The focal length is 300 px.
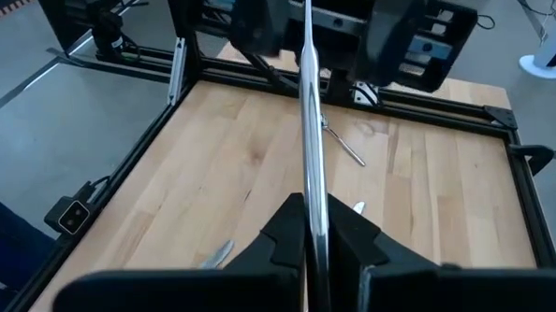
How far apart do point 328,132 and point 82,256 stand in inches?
19.48

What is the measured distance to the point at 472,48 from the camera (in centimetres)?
253.5

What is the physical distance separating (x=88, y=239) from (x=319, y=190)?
0.521 meters

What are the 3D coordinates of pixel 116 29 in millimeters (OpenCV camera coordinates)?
(-404, -318, 763)

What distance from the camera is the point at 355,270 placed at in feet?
0.216

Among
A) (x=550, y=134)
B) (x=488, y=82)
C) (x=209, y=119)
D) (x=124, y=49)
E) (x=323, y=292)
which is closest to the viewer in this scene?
(x=323, y=292)

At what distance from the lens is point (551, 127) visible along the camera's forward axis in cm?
192.5

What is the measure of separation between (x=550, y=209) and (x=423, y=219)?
1.533 meters

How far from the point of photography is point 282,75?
2.422ft

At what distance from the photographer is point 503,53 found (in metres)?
2.479

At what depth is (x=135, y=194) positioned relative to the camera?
546mm

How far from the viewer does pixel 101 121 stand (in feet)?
6.175

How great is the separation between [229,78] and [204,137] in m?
0.190

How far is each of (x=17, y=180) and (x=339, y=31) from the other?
200.2 cm

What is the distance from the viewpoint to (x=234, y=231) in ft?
1.648

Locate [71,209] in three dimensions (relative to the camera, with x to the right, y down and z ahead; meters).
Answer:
(-0.318, 0.083, 0.468)

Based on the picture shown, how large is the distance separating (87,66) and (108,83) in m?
0.301

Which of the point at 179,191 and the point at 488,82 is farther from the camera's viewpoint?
the point at 488,82

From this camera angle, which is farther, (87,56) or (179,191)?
(87,56)

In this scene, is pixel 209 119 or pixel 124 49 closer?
pixel 209 119

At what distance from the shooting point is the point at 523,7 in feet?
9.971

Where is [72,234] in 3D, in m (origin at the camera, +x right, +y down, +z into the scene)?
(-0.321, 0.122, 0.474)

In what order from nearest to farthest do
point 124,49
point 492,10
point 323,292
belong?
point 323,292 < point 124,49 < point 492,10
